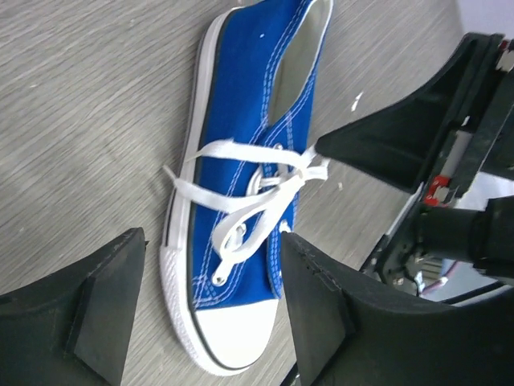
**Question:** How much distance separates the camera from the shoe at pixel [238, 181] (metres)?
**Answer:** 0.215m

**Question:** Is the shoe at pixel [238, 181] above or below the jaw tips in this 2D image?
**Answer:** above

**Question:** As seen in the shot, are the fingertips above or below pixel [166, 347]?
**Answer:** above

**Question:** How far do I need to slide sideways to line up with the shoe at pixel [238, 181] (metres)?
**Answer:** right 0.017m

